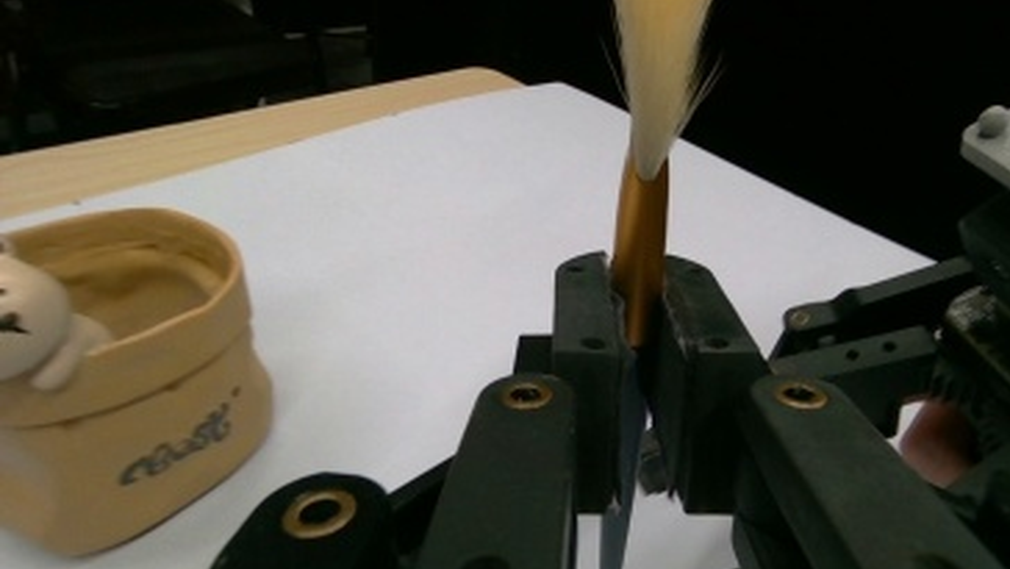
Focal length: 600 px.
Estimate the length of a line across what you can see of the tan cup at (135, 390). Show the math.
Physical size ~ 10.4 cm
Endpoints: (135, 209), (135, 537)
Apparent size = 537 - 209 = 328 px
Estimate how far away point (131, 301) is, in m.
0.208
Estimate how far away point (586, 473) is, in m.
0.084
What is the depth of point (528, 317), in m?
0.310
